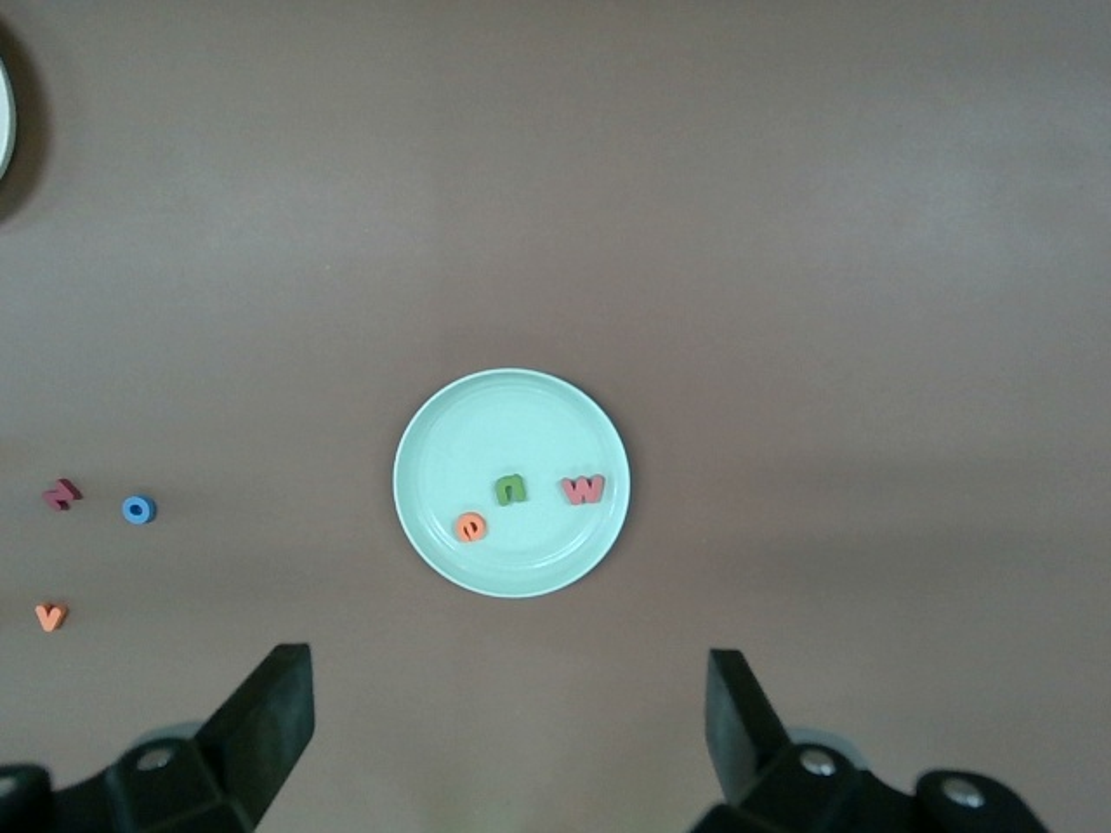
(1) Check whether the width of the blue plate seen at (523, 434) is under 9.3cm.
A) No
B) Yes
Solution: A
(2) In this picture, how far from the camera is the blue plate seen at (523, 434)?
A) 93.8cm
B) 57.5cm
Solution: B
